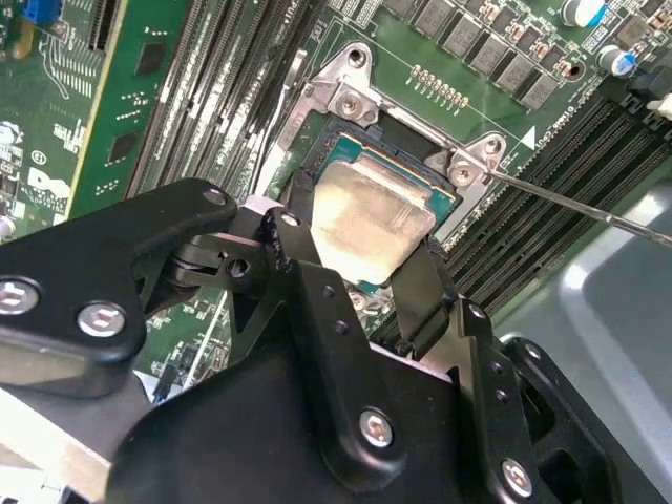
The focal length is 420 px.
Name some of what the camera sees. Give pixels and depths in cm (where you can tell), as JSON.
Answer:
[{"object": "thin wire locking lever", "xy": [588, 210]}, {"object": "cpu", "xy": [368, 215], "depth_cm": 14.2}]

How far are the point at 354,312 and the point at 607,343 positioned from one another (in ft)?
0.375

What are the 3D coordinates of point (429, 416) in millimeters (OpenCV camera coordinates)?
(18, 32, 79)

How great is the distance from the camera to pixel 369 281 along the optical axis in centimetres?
15.9

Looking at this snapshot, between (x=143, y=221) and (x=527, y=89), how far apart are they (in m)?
0.118

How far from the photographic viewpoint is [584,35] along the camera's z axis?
0.124 meters

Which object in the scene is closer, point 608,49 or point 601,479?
point 601,479

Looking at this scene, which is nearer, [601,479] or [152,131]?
[601,479]

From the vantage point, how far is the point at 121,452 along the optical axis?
2.10 inches

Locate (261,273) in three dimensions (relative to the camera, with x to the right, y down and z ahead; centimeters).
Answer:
(-1.9, 0.6, 10.8)

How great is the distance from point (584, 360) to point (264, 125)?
143 millimetres

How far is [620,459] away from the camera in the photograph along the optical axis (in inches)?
3.41

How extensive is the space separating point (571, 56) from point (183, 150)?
130 mm

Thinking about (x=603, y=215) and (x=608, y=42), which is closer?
(x=603, y=215)

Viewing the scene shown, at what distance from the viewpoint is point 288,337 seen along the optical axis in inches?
3.16

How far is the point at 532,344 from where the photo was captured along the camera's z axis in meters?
0.115

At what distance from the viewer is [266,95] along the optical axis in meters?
0.135

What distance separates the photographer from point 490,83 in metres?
0.132
